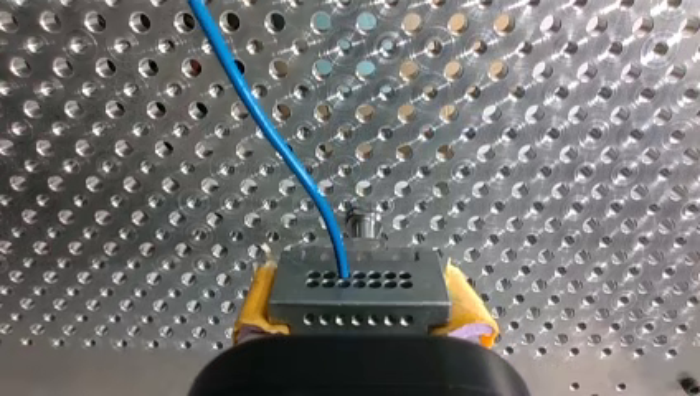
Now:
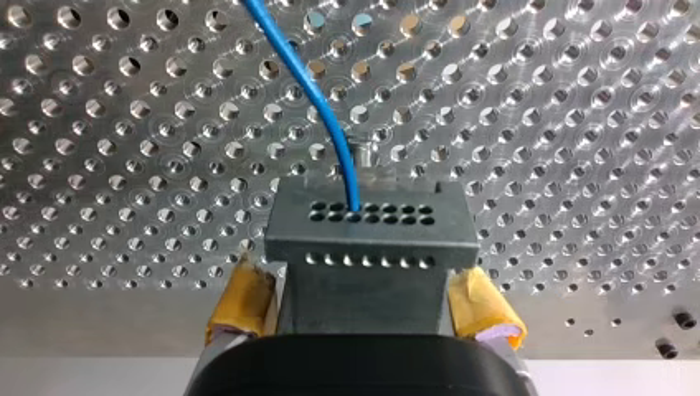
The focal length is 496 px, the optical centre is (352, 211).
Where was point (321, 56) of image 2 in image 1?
[329, 140]
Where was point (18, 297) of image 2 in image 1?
[48, 357]
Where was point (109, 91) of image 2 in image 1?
[145, 169]
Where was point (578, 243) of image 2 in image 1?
[575, 307]
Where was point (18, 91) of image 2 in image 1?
[68, 170]
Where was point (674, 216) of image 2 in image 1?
[666, 282]
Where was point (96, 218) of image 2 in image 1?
[126, 282]
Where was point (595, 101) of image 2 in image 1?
[578, 176]
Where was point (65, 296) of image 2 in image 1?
[92, 355]
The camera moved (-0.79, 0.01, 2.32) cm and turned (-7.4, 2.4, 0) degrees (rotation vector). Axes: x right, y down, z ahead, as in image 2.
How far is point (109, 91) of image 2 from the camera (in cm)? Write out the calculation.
In image 1: (145, 169)
Lens distortion: small
With the camera's turn undone = (145, 169) rotated by (7.4, -2.4, 0) degrees = (116, 102)
Shift in y = 102 - 91 = 11 px
Pixels from centre = 102 - 211 = -109 px
Depth = (focal length × move down - pixels from centre × move ahead) / shift = (496 × 0.01 - (-109) × 2.32) / 11 = (4.96 - (-252.88)) / 11 = 257.84 / 11 = 23.4 cm
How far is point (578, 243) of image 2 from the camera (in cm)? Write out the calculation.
In image 1: (575, 307)
Lens distortion: small
With the camera's turn undone = (575, 307) rotated by (7.4, -2.4, 0) degrees = (547, 241)
Shift in x = 547 - 578 = -31 px
Pixels from centre = 547 - 352 = 195 px
Depth = (focal length × move right - pixels from centre × move ahead) / shift = (496 × (-0.79) - 195 × 2.32) / (-31) = (-391.84 - 452.4) / (-31) = -844.24 / (-31) = 27.2 cm
